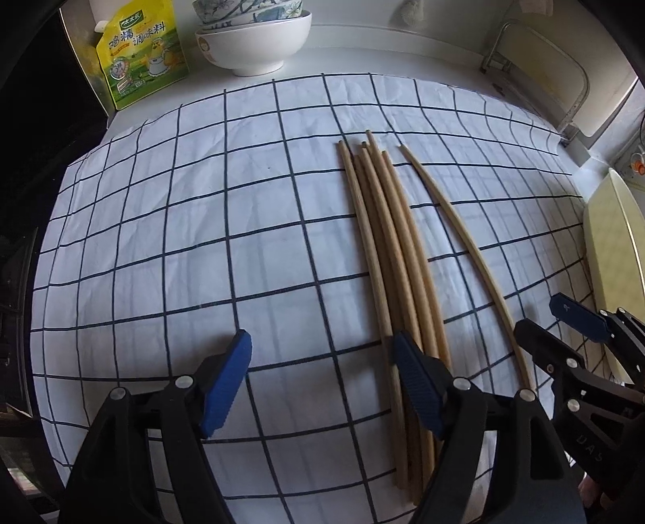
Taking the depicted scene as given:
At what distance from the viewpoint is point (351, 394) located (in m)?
0.116

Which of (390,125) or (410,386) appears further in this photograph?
(390,125)

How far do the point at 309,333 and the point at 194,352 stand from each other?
67 millimetres

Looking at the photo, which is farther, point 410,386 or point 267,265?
point 267,265

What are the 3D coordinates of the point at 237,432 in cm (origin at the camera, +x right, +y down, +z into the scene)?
(-4.5, 8.7, 10.6)

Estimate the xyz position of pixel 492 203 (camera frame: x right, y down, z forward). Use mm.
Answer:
(143, -56, 165)

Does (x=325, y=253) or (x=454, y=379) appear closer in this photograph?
(x=454, y=379)

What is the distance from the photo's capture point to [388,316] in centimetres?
12.9

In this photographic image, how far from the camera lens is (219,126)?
17.4 cm

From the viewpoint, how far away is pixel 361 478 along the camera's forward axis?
98 mm

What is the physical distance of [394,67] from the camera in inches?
9.79

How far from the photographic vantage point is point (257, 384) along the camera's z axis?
116mm

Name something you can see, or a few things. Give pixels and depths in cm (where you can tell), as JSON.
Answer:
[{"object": "yellow seasoning pouch", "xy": [141, 53]}, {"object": "checked cloth", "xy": [182, 242], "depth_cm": 14.1}]

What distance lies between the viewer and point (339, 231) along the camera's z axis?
0.483ft

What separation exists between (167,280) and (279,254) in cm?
7.4

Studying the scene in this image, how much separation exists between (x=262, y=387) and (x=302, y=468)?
5.1cm

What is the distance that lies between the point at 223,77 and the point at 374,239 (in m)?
0.285

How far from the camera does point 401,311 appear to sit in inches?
5.12
